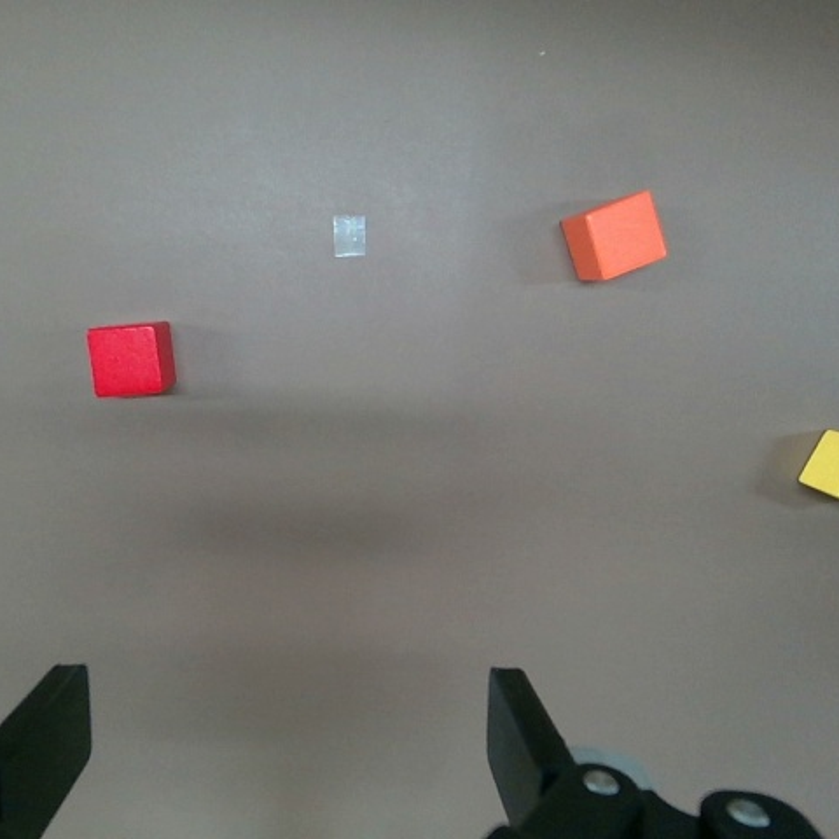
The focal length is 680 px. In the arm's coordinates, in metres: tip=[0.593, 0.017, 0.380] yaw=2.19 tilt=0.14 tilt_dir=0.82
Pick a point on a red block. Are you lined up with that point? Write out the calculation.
Red block: pixel (131, 357)
Spot straight below the gripper: (307, 396)
Offset right in the picture ~ -0.124 m
Offset up in the picture ~ 0.040 m
Picture right, in the arm's axes = (cos(yaw), sin(yaw)) = (cos(2.19), sin(2.19)) = (-0.580, 0.814)
Picture up, in the arm's axes = (-sin(yaw), cos(yaw)) = (-0.814, -0.580)
Move = offset right * picture right + offset up * picture up = -0.124 * (-0.580, 0.814) + 0.040 * (-0.814, -0.580) = (0.039, -0.124) m
Goal = tip + move = (0.593, 0.017) + (0.039, -0.124) = (0.632, -0.107) m
Length of the move = sqrt(0.039**2 + (-0.124)**2) = 0.130 m
Lined up (within 0.02 m)? 0.130 >= 0.02, so no
